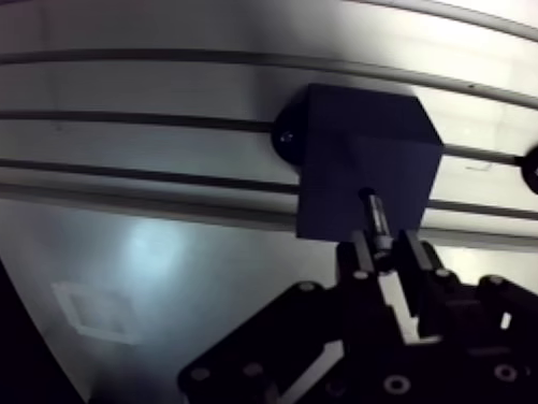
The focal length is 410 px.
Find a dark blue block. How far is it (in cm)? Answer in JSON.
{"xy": [374, 146], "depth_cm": 21.4}
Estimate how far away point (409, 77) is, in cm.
26.3
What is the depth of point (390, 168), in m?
0.222
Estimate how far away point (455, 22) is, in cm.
23.3
